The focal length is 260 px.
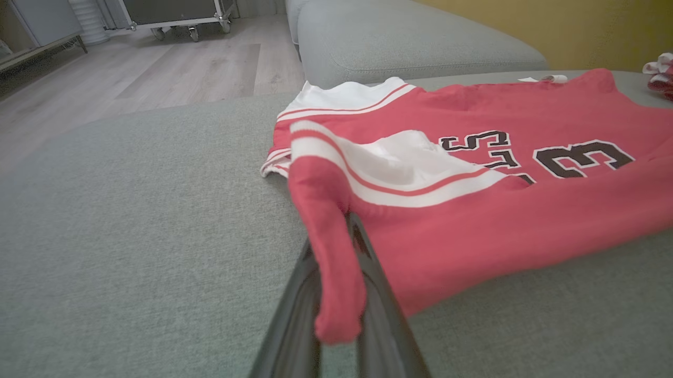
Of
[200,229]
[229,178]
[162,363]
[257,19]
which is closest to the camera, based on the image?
[162,363]

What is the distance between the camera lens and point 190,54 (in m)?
1.824

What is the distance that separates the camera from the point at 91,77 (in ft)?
5.104

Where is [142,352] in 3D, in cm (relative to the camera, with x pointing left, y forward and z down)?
(9.3, 11.9, 7.3)

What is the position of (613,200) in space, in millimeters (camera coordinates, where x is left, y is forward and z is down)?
(-175, 153, 0)

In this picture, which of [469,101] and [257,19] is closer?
[469,101]

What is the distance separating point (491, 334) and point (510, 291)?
0.028 m

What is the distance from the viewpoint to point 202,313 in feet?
0.429

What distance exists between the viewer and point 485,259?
0.402ft

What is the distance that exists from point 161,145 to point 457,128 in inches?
11.22

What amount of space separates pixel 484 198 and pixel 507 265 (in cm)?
4.4

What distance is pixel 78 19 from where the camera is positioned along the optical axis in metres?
1.910

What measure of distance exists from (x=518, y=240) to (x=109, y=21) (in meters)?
4.044

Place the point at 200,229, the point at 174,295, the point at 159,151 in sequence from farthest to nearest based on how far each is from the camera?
the point at 159,151 > the point at 200,229 > the point at 174,295

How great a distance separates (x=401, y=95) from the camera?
0.915ft

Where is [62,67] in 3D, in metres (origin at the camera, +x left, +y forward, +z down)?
(1.999, 1.753, -0.974)

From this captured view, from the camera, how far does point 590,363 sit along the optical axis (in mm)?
112

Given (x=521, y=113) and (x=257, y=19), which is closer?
(x=521, y=113)

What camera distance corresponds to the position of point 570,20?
1.903ft

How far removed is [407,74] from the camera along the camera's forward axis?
543mm

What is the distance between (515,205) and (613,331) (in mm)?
78

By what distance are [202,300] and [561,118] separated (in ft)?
1.102

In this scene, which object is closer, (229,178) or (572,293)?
(572,293)
